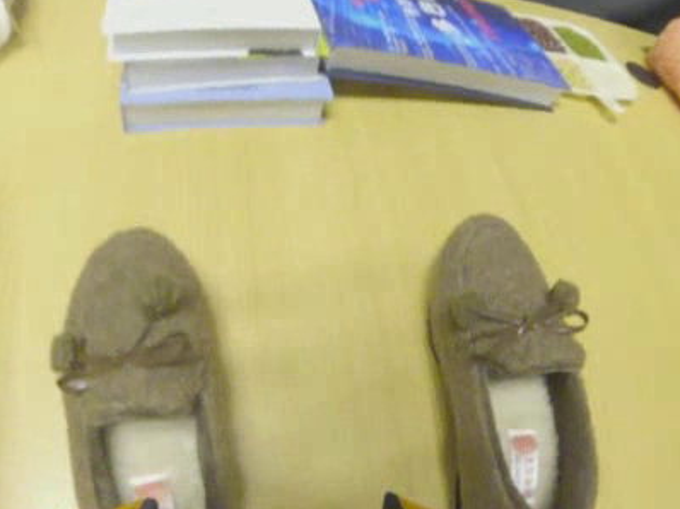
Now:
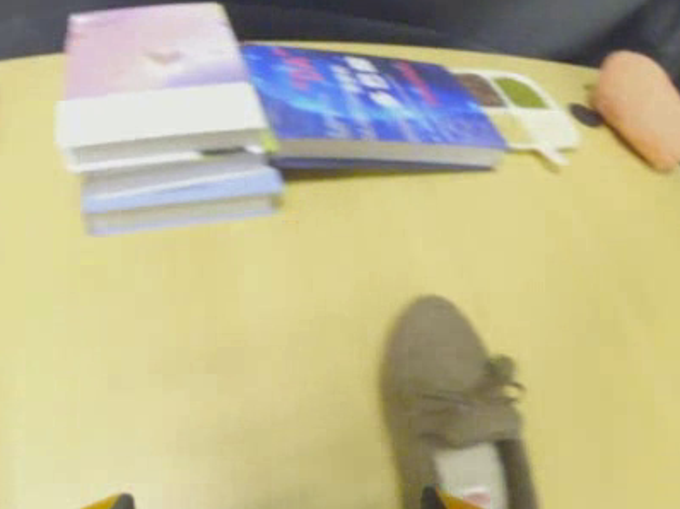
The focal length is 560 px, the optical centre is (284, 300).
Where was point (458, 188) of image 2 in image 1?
[515, 123]
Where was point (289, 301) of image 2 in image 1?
[335, 213]
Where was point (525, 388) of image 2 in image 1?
[587, 319]
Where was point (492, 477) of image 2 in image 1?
[542, 419]
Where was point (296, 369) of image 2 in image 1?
[337, 283]
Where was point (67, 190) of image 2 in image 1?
[105, 87]
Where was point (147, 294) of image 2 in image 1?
[183, 195]
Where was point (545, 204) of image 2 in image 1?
[601, 150]
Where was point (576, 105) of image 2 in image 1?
[634, 64]
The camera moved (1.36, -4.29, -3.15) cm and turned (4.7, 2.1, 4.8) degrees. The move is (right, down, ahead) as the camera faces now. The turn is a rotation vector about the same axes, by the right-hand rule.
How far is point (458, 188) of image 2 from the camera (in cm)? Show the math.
Match in image 1: (515, 123)
Lens distortion: too large to triangulate
Estimated depth ≈ 55.1 cm
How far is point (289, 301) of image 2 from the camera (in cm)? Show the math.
Match in image 1: (335, 213)
Lens distortion: too large to triangulate
Estimated depth ≈ 44.5 cm
